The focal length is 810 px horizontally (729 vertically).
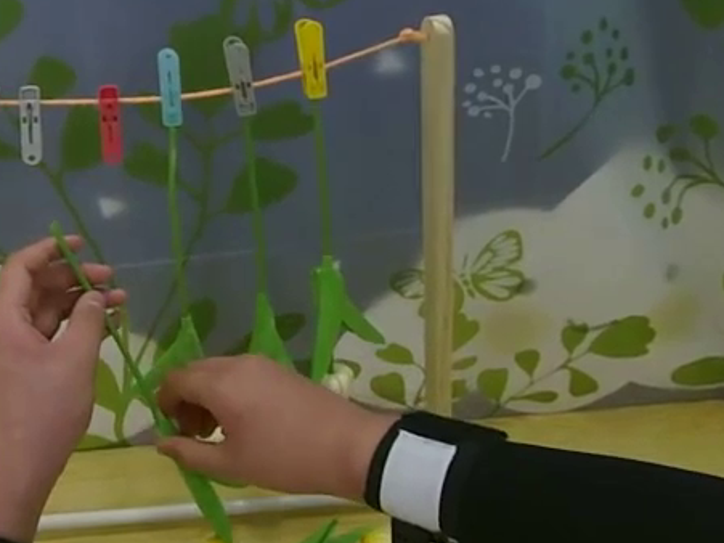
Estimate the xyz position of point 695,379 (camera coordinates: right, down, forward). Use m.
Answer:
(0.301, 0.109, 0.901)

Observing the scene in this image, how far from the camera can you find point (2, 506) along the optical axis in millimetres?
396

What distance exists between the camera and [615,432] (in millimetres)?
887

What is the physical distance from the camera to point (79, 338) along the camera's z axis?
1.461ft

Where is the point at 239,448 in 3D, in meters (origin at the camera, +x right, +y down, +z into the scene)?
(-0.071, 0.115, 0.485)

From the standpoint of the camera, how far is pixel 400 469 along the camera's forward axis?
45.2 cm

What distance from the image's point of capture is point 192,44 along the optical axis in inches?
22.93

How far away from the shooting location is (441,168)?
582 mm

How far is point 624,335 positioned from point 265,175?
0.381 meters

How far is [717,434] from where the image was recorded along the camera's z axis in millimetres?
885

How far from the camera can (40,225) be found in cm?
62.2

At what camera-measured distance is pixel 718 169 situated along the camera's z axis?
2.483 feet

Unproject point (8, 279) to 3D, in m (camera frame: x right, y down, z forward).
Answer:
(-0.201, 0.008, 0.441)

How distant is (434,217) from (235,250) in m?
0.183

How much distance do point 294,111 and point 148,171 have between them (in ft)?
0.419
